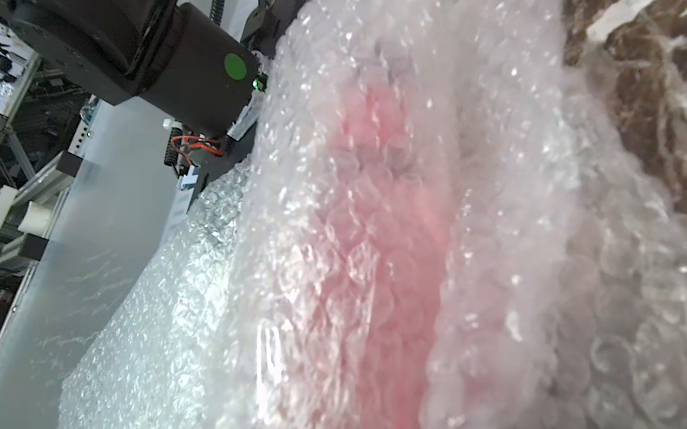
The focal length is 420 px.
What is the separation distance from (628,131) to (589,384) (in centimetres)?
7.1

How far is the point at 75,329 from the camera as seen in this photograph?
402 millimetres

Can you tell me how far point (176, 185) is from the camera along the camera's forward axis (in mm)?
363

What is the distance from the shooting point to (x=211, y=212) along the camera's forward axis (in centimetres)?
26.7

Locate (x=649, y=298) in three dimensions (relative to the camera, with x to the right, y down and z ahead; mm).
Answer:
(80, 20, 102)

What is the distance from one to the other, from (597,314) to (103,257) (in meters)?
0.436

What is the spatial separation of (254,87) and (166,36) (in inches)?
2.16

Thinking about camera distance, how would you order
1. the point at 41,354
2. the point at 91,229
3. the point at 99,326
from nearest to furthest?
1. the point at 99,326
2. the point at 41,354
3. the point at 91,229

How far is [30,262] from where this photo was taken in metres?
0.629

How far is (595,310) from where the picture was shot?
11.0 cm

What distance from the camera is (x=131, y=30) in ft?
0.721

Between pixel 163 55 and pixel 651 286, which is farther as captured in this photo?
pixel 163 55

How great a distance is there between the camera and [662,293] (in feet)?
0.331

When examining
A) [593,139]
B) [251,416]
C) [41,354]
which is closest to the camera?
[251,416]

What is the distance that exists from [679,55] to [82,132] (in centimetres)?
82.6

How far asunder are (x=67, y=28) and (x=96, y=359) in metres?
0.229

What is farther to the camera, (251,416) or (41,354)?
(41,354)

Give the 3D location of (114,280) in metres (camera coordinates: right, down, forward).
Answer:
(-0.195, 0.054, 0.377)

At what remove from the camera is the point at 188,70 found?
25.5cm

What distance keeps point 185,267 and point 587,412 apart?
0.233 m

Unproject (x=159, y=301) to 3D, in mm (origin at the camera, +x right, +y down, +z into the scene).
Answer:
(-119, 54, 284)

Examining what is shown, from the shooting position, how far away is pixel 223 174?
0.273 metres

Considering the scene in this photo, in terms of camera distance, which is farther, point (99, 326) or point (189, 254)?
point (99, 326)
